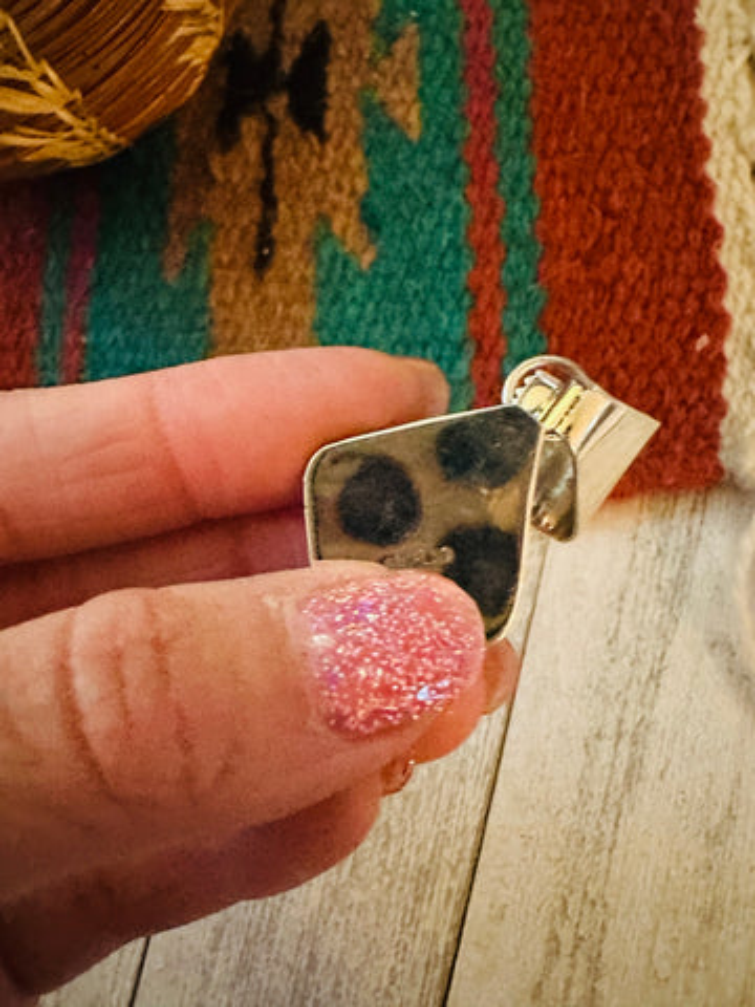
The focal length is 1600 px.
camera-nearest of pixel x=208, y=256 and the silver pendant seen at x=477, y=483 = silver pendant seen at x=477, y=483
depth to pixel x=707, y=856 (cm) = 14.8
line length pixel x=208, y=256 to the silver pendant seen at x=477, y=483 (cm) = 5.1
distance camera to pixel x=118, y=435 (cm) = 13.5
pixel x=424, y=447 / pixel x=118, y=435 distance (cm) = 2.6
